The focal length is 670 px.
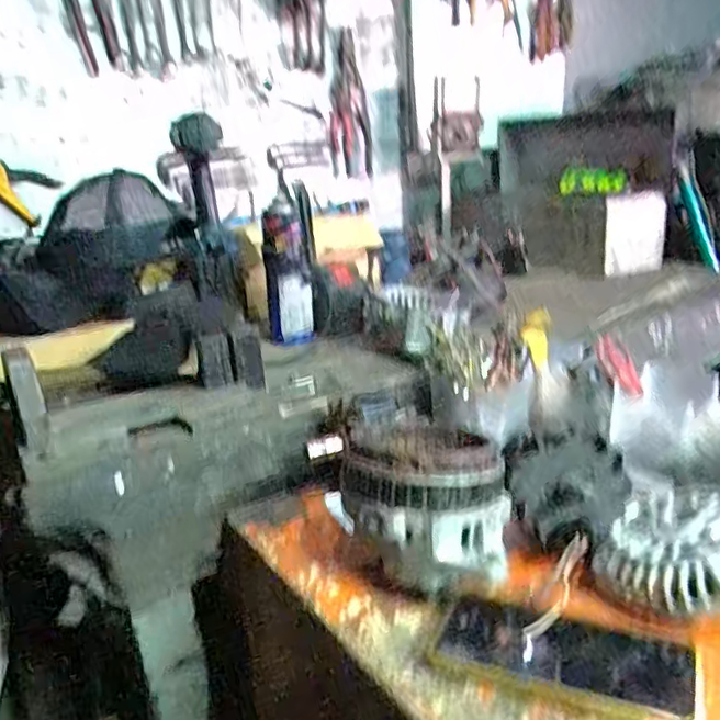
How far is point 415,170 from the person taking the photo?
170.5 centimetres

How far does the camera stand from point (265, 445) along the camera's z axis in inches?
29.01

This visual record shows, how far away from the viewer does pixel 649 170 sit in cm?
154.8

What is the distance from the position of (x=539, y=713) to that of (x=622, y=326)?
0.780 m

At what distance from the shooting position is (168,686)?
0.725m

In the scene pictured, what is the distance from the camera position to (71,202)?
874 millimetres

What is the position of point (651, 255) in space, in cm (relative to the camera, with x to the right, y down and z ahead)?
(61.3, -22.0, 140.4)

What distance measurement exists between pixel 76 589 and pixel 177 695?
16.2cm

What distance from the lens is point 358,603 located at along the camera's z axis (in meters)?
0.546

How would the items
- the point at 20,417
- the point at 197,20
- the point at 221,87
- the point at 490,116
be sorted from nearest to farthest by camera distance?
the point at 20,417 → the point at 221,87 → the point at 197,20 → the point at 490,116

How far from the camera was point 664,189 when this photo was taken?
1.412 meters

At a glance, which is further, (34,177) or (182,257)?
(34,177)

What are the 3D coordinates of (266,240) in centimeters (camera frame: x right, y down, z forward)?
(-14.2, -18.0, 100.8)

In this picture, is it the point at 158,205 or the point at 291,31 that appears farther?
the point at 291,31

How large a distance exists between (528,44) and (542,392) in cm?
138.9

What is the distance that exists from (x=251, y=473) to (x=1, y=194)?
852 millimetres

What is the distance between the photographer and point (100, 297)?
998 millimetres

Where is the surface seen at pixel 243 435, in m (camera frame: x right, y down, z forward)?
(-0.128, 0.082, 0.731)

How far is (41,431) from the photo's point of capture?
0.664 m

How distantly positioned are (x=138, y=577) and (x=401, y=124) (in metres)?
1.310

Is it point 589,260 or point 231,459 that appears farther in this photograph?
point 589,260

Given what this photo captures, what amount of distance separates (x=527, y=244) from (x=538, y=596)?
40.09 inches

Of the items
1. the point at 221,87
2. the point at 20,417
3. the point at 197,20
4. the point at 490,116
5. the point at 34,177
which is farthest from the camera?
the point at 490,116
